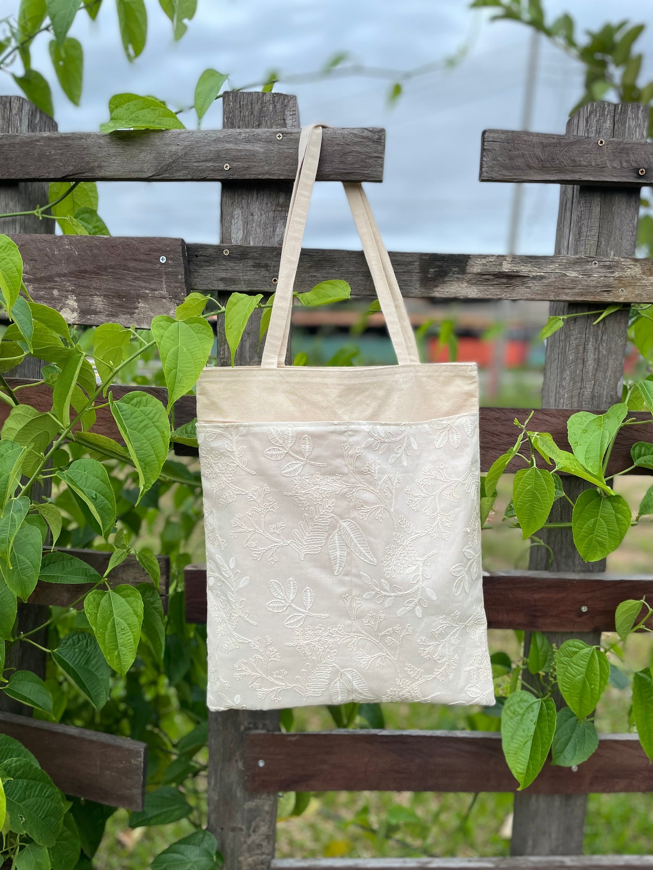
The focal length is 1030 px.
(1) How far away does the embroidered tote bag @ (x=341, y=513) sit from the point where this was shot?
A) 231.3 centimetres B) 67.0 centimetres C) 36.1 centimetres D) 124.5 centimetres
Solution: D)
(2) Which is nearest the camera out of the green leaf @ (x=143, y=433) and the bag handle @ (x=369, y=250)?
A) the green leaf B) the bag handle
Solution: A)
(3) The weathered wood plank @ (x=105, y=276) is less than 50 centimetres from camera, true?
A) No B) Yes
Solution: A)
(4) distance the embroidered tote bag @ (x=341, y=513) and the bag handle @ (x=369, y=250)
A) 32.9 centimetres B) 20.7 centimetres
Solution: A)
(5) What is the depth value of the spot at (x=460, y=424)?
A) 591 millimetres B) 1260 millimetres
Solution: B)
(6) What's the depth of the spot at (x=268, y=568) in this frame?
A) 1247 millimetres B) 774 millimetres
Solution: A)
